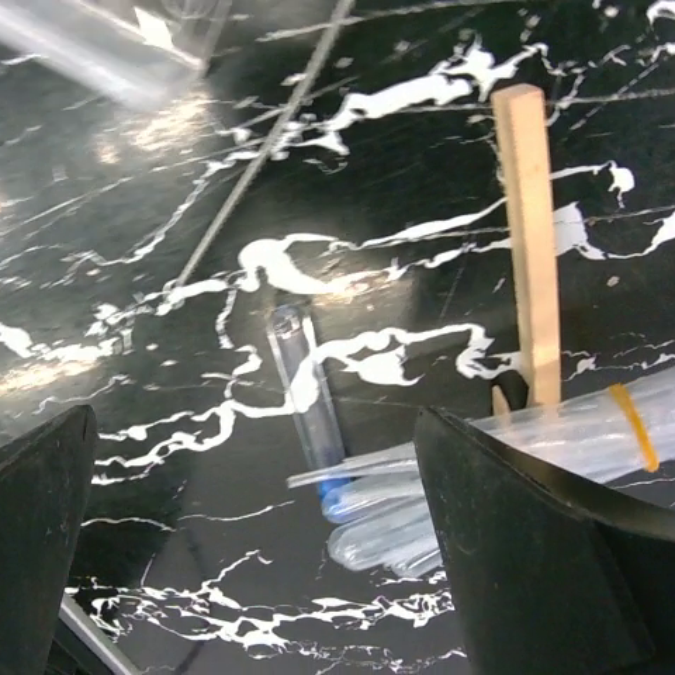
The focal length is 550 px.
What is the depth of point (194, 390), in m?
0.196
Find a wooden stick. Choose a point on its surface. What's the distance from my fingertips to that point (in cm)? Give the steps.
Where the fingertips would meet: at (253, 415), depth ≈ 14.9 cm
Wooden stick: at (518, 106), depth ≈ 11.9 cm
Forward = object depth - fingertip depth = 11.9 - 14.9 = -3.0 cm
Right of the fingertips ≈ 5.8 cm
Down from the fingertips ≈ -7.1 cm
Distance = √(forward² + right² + down²) = √((-3.0)² + 5.8² + (-7.1)²) = 9.6 cm
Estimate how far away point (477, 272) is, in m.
0.154
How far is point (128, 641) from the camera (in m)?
0.313
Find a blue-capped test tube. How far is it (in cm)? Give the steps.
Position in the image: (293, 341)
Edge pixels: (286, 390), (326, 380)
Size in pixels = √((326 - 286)² + (390 - 380)²) = 41 px
Actual size ≈ 1.4 cm
Distance from the camera = focal length × actual size / size in pixels = 550 × 1.4 / 41 = 18.8 cm
